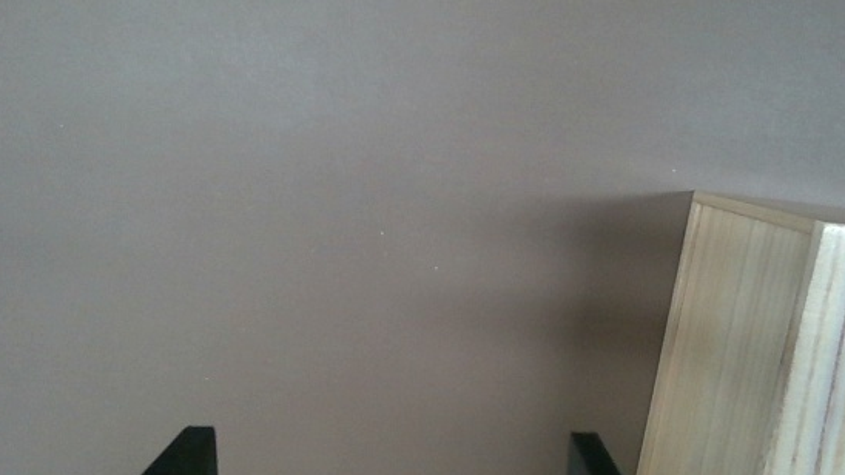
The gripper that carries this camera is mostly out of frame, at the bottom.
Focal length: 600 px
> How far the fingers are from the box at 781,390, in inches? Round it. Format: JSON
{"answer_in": 14}
